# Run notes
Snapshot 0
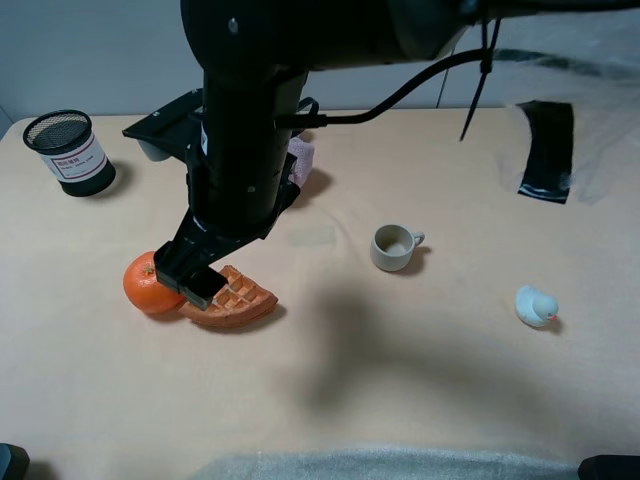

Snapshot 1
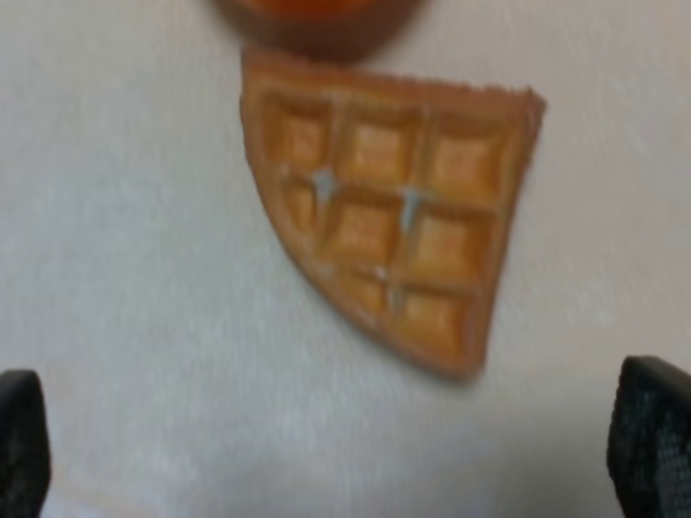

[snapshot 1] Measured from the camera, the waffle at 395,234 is 0.195m away.
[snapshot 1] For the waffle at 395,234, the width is 0.066m.
